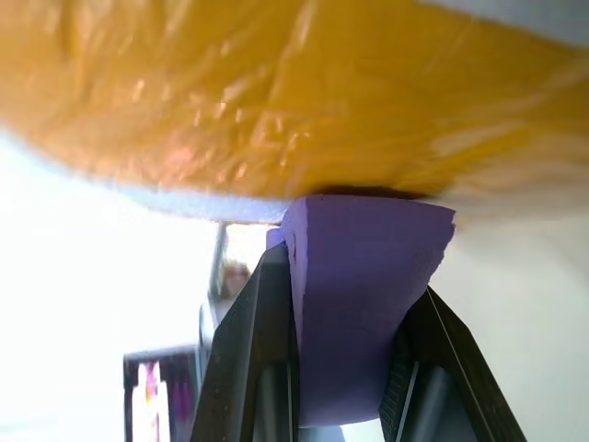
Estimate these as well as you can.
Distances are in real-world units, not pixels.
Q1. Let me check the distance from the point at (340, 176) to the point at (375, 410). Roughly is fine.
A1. 5 centimeters

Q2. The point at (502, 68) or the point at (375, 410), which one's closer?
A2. the point at (502, 68)

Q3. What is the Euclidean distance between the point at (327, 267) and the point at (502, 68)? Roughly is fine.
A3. 4 centimeters

